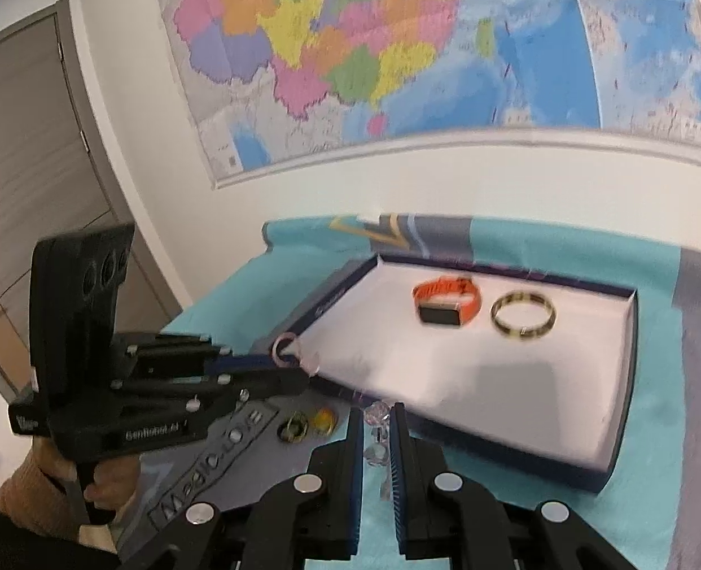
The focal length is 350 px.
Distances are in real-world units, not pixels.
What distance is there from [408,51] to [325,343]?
1.155 ft

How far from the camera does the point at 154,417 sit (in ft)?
0.421

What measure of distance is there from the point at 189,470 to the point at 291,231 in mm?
461

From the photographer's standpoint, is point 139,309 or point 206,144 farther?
point 139,309

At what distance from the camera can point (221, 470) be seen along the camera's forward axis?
0.246 m

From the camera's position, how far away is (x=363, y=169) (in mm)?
488

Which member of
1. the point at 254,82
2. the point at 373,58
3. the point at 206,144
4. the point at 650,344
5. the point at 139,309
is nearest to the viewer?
the point at 650,344

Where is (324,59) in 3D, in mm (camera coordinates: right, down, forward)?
(-41, -320, 415)

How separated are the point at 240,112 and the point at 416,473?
67.5 cm

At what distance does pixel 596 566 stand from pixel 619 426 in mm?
170

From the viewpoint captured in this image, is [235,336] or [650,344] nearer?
[650,344]

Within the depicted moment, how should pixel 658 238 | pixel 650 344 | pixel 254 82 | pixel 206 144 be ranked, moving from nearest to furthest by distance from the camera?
pixel 650 344 < pixel 658 238 < pixel 254 82 < pixel 206 144

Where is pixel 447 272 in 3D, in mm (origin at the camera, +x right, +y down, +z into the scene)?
(105, -15, 366)

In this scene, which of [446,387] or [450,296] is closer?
[446,387]

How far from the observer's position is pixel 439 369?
27.3cm

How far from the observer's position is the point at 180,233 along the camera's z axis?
1.120 metres

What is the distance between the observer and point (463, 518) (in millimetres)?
56

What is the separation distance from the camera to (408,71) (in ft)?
1.174

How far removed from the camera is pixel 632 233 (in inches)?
10.95

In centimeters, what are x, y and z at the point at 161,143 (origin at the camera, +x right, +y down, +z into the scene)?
(-56.7, -44.1, 86.9)

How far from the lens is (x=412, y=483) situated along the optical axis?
7.3 cm

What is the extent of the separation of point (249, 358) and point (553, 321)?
9.78 inches
